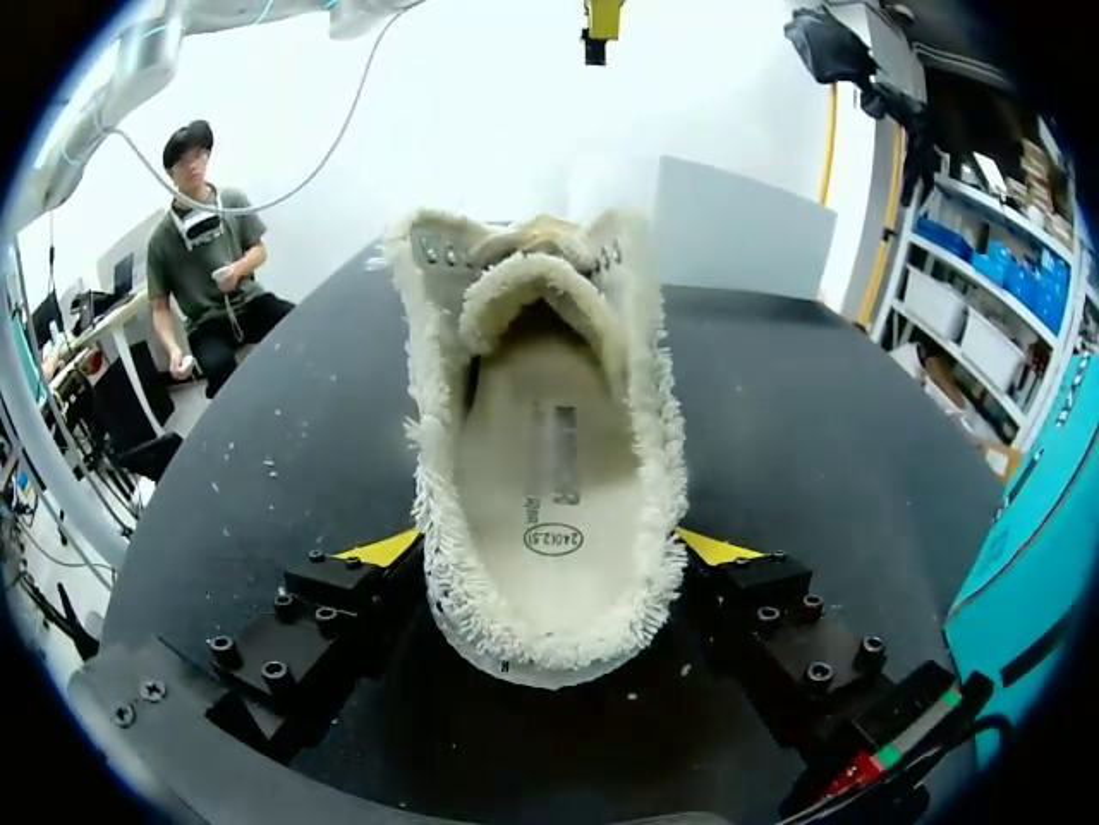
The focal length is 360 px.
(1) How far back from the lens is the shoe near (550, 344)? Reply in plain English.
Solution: Looking through the camera, the shoe near (550, 344) is about 15.4 cm away.
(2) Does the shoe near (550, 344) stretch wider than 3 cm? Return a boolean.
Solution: true
